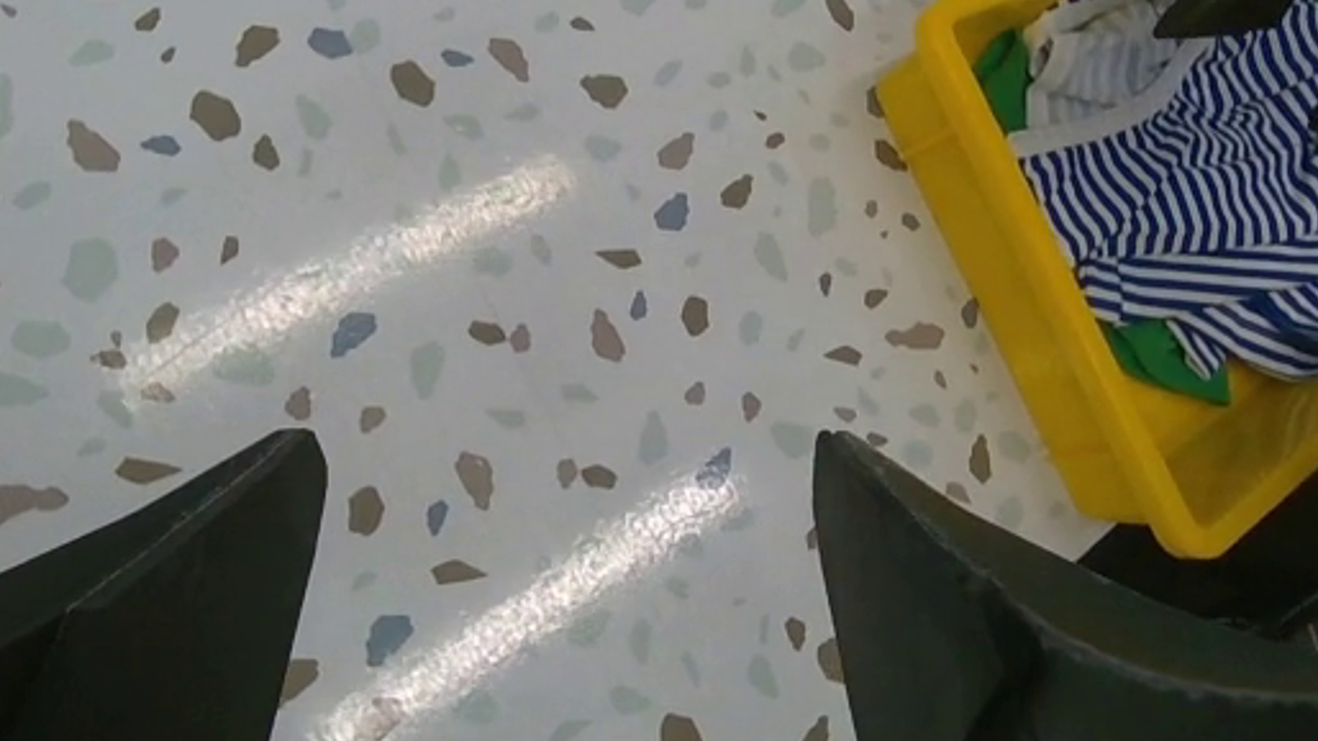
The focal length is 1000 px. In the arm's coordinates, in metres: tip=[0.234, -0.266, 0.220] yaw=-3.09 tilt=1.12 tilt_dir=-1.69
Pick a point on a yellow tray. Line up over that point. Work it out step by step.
Yellow tray: at (1237, 455)
Spot straight below the gripper: (373, 501)
Gap right in the image ≈ 0.374 m
Gap up in the image ≈ 0.024 m
Image right, in the arm's axes = (cos(yaw), sin(yaw)) = (cos(-3.09), sin(-3.09)) = (-0.999, -0.052)
Image up, in the arm's axes = (-sin(yaw), cos(yaw)) = (0.052, -0.999)
Move = gap right * image right + gap up * image up = 0.374 * (-0.999, -0.052) + 0.024 * (0.052, -0.999) = (-0.372, -0.043) m
Goal = tip + move = (0.234, -0.266) + (-0.372, -0.043) = (-0.138, -0.309) m
Distance to move = sqrt((-0.372)^2 + (-0.043)^2) = 0.374 m
Lined up before the move (within 0.02 m)? 0.374 >= 0.02, so no
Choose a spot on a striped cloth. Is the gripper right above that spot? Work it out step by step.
Striped cloth: at (1203, 214)
Spot straight below the gripper: (373, 501)
Gap right in the image ≈ 0.380 m
Gap up in the image ≈ 0.140 m
Image right, in the arm's axes = (cos(yaw), sin(yaw)) = (cos(-3.09), sin(-3.09)) = (-0.999, -0.052)
Image up, in the arm's axes = (-sin(yaw), cos(yaw)) = (0.052, -0.999)
Move = gap right * image right + gap up * image up = 0.380 * (-0.999, -0.052) + 0.140 * (0.052, -0.999) = (-0.372, -0.160) m
Goal = tip + move = (0.234, -0.266) + (-0.372, -0.160) = (-0.138, -0.426) m
Distance to move = sqrt((-0.372)^2 + (-0.160)^2) = 0.405 m
Lined up (within 0.02 m)? 0.405 >= 0.02, so no
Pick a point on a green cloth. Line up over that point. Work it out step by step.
Green cloth: at (1147, 352)
Spot straight below the gripper: (373, 501)
Gap right in the image ≈ 0.352 m
Gap up in the image ≈ 0.073 m
Image right, in the arm's axes = (cos(yaw), sin(yaw)) = (cos(-3.09), sin(-3.09)) = (-0.999, -0.052)
Image up, in the arm's axes = (-sin(yaw), cos(yaw)) = (0.052, -0.999)
Move = gap right * image right + gap up * image up = 0.352 * (-0.999, -0.052) + 0.073 * (0.052, -0.999) = (-0.348, -0.091) m
Goal = tip + move = (0.234, -0.266) + (-0.348, -0.091) = (-0.114, -0.357) m
Distance to move = sqrt((-0.348)^2 + (-0.091)^2) = 0.360 m
Lined up before the move (within 0.02 m)? 0.360 >= 0.02, so no
